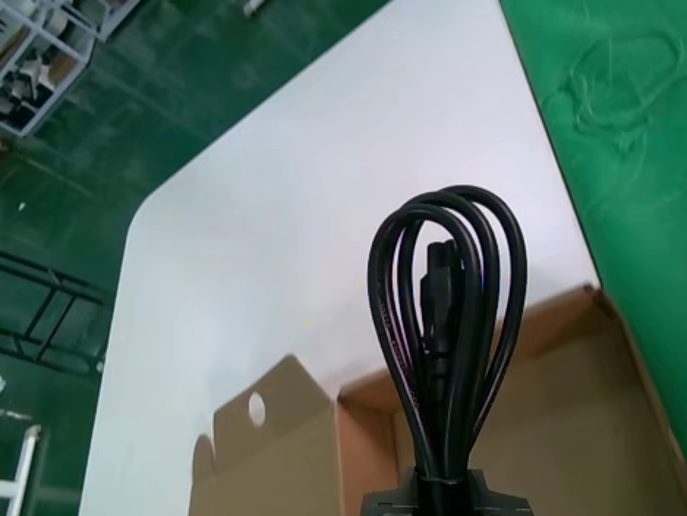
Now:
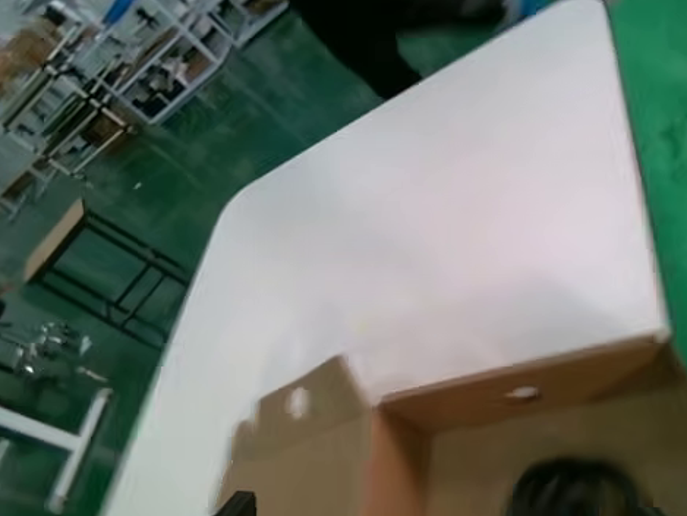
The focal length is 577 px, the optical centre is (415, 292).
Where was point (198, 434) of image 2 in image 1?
[155, 458]
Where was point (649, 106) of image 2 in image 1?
[543, 61]
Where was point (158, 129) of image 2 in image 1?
[31, 141]
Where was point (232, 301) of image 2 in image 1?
[161, 316]
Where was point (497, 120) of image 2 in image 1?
[399, 93]
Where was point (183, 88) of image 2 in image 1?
[51, 93]
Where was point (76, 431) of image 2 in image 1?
[12, 477]
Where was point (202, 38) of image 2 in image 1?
[60, 35]
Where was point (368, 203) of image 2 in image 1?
[284, 194]
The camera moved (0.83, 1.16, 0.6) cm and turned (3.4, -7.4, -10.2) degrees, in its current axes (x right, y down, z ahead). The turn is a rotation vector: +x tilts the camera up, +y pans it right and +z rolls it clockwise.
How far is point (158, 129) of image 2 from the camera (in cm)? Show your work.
Same point in image 1: (31, 141)
Lens distortion: small
Without the rotation = (31, 141) rotated by (-3.4, 7.4, 10.2) degrees = (161, 132)
Shift in x = 161 − 158 = 3 px, too small to triangulate
Estimated depth ≈ 311.8 cm
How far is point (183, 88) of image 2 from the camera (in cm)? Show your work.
Same point in image 1: (51, 93)
Lens distortion: small
Without the rotation = (51, 93) rotated by (-3.4, 7.4, 10.2) degrees = (187, 92)
Shift in x = 187 − 183 = 4 px, too small to triangulate
Estimated depth ≈ 277.3 cm
